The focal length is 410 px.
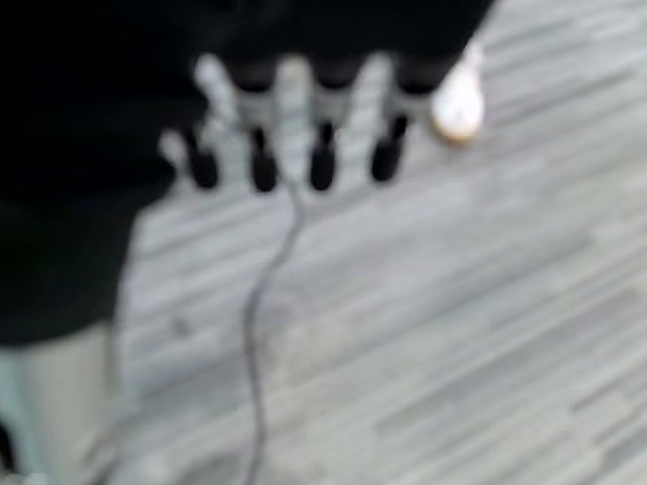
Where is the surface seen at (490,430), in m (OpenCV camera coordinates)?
(0.222, 0.251, 0.558)

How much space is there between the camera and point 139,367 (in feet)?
1.801

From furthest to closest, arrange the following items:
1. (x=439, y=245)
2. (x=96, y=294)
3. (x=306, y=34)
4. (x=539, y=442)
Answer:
(x=439, y=245) > (x=539, y=442) > (x=96, y=294) > (x=306, y=34)

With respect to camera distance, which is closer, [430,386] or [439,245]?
[430,386]

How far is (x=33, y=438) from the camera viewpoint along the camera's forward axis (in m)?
0.164

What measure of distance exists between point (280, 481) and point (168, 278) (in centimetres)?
31.6

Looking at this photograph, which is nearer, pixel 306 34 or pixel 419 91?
pixel 306 34

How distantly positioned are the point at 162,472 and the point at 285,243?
0.348 m

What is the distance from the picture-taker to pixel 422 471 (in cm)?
53.0

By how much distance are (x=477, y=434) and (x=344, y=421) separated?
177 mm

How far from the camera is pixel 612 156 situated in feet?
2.468

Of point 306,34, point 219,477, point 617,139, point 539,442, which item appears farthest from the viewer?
point 617,139

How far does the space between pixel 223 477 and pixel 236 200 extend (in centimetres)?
39.3

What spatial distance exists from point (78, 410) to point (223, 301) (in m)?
0.428

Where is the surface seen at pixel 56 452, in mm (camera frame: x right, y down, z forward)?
(-117, 92, 173)

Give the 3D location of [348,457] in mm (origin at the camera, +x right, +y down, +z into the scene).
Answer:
(32, 278, 527)

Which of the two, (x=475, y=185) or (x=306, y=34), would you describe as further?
(x=475, y=185)

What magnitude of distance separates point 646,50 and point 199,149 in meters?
1.028

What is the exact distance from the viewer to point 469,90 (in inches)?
28.01

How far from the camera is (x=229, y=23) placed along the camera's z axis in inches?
2.96

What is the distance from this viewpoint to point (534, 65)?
816 millimetres

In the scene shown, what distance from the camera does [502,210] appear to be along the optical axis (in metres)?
0.692

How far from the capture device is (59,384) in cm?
15.7
